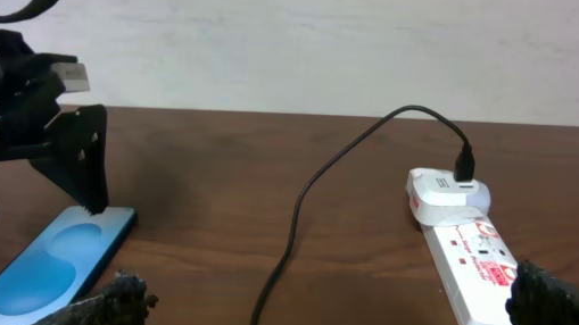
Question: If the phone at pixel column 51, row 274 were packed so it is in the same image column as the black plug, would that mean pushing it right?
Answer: Yes

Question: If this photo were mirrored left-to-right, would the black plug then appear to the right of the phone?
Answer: No

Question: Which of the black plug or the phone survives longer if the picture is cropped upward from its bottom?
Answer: The black plug

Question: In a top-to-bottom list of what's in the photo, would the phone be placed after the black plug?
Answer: Yes

